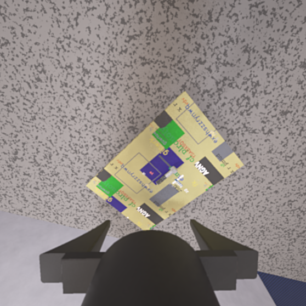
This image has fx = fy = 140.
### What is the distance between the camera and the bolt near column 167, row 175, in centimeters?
19.7 centimeters

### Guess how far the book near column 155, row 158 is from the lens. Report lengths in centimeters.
19.6 centimeters

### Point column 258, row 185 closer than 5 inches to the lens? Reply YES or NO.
NO

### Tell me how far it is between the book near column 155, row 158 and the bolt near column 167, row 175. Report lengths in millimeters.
29 millimeters

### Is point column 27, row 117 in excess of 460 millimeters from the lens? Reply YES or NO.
NO

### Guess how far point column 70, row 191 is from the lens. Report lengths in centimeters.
22.9 centimeters

